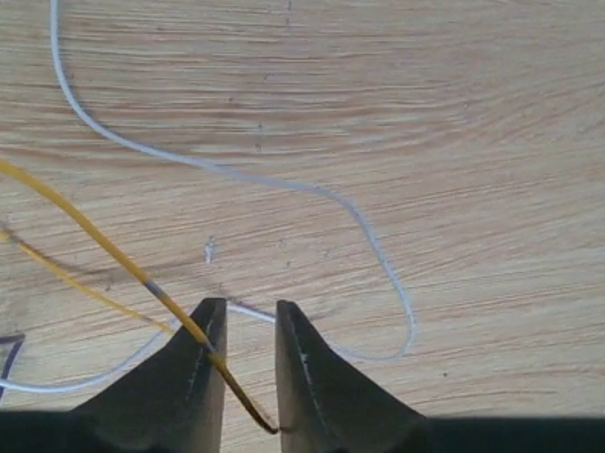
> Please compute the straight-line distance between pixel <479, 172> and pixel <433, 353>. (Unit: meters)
about 0.082 m
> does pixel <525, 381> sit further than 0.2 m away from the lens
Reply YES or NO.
YES
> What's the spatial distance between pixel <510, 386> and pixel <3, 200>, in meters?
about 0.246 m
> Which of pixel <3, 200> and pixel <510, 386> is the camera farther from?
pixel <510, 386>
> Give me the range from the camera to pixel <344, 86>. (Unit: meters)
about 0.222 m
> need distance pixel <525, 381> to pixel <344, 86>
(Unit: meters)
about 0.182 m
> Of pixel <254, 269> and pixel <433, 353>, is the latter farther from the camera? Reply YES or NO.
YES
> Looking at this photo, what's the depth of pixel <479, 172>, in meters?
about 0.263 m
